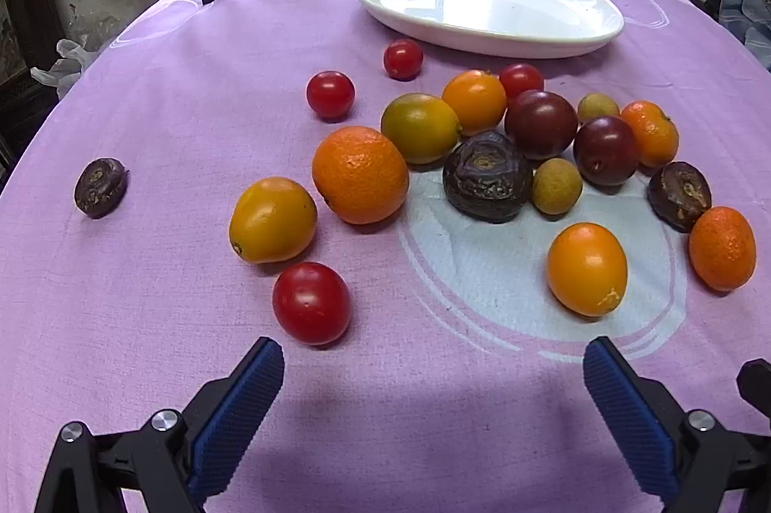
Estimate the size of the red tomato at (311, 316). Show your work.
Real size ≈ 3.2 cm
Endpoints: (311, 262), (311, 346)
Apparent size = 346 − 262 = 84 px
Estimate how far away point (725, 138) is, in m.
0.24
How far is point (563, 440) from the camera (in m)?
0.12
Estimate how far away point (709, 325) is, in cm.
15.1
